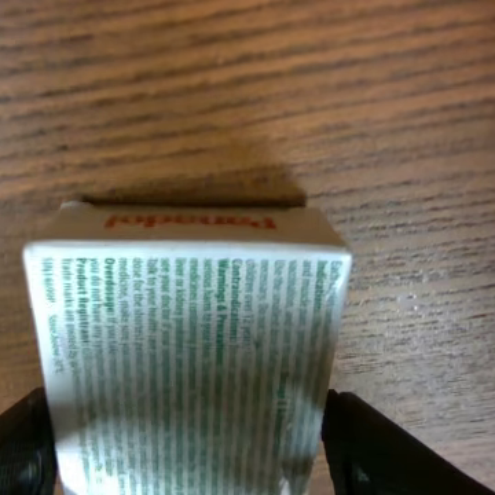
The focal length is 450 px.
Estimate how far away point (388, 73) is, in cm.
8.3
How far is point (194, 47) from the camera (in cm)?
8.0
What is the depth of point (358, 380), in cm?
11.1
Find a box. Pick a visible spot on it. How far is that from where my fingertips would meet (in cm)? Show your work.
Where the fingertips would meet: at (201, 409), depth ≈ 9.5 cm
Box: at (184, 343), depth ≈ 7.2 cm
Forward = object depth − fingertip depth = 7.2 − 9.5 = -2.3 cm
Right of the fingertips ≈ -0.3 cm
Down from the fingertips ≈ -1.9 cm
Straight-line distance = √(forward² + right² + down²) = √((-2.3)² + (-0.3)² + (-1.9)²) = 3.0 cm
